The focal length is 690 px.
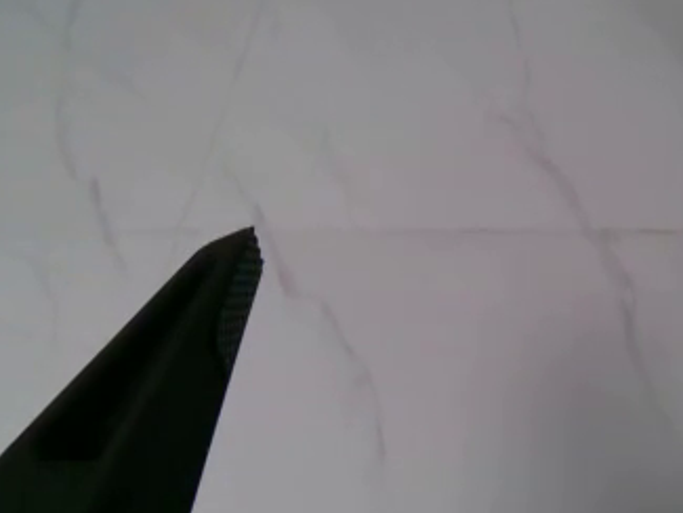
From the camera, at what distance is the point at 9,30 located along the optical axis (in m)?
1.67

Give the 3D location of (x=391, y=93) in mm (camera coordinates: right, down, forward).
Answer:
(80, -246, 1039)

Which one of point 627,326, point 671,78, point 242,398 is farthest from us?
point 242,398

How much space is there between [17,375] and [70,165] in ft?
1.29

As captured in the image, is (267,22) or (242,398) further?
(267,22)

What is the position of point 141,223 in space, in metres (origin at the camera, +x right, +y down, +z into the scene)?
(-0.313, -0.052, 1.182)

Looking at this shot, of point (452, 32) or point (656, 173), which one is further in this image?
point (452, 32)

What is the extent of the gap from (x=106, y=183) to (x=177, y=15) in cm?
36.8

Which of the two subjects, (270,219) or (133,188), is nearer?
(270,219)

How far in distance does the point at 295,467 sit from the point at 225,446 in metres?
0.11

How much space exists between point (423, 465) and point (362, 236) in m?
0.33

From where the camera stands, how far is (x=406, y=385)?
823 mm

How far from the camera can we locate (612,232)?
770 millimetres

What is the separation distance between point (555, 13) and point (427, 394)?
1.868 feet

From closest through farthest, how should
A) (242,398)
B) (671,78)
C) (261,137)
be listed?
(671,78) < (242,398) < (261,137)

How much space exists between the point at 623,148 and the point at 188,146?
72.3 centimetres

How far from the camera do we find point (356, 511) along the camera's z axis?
788 mm

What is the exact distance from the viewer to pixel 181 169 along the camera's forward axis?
119.6cm

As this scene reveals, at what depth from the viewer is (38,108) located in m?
1.48

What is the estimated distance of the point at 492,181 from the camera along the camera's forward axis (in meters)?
0.88

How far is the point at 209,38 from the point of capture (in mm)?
1313

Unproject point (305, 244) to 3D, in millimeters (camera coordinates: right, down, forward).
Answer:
(-45, -16, 993)

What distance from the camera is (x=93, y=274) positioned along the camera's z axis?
3.880 feet
